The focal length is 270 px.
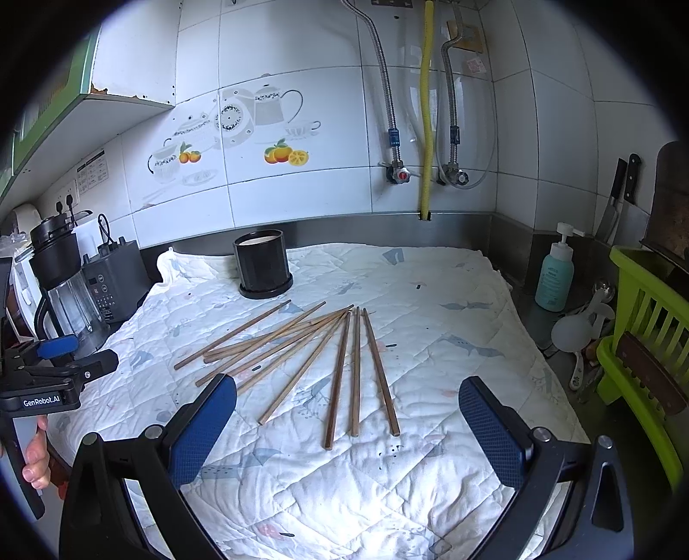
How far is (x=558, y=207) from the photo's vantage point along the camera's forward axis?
408 mm

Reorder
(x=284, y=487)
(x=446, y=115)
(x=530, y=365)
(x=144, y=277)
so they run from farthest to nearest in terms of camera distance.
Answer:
1. (x=144, y=277)
2. (x=446, y=115)
3. (x=530, y=365)
4. (x=284, y=487)

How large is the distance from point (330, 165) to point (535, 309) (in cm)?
51.2

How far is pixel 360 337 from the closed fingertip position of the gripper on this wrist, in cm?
23.8

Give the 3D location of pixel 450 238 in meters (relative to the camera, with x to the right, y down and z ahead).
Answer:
(0.248, -0.140, 0.585)

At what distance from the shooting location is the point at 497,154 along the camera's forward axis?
505 millimetres

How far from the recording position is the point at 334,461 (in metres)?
0.205

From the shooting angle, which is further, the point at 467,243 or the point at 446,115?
the point at 467,243

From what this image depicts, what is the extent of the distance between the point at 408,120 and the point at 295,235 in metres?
0.370

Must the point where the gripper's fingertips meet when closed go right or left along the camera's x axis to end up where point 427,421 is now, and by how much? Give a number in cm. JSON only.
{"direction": "right", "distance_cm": 8.0}

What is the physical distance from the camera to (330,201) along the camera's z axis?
1.865ft

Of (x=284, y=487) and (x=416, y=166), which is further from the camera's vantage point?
(x=416, y=166)

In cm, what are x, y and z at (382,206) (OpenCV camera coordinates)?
(8.4, -20.9, 57.7)

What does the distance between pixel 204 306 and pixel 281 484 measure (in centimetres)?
40.0

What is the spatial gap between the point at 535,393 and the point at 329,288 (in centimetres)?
39.0

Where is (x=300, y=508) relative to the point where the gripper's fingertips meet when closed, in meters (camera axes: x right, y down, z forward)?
(-0.039, 0.138, 0.037)

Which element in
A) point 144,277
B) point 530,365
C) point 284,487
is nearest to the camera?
point 284,487

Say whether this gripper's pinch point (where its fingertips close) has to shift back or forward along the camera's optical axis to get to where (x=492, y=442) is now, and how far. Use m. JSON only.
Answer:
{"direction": "back", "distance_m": 0.060}

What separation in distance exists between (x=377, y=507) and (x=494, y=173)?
2.284 ft

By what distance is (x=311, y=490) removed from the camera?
0.180 metres

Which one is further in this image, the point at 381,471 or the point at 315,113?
the point at 315,113

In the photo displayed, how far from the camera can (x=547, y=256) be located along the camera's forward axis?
37.8cm

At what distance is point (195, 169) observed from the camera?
0.506m

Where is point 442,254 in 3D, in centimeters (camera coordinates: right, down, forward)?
(21.8, -9.6, 56.2)

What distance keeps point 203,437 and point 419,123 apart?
63.4cm

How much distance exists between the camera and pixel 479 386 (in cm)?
8.9

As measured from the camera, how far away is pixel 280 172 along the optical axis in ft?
1.743
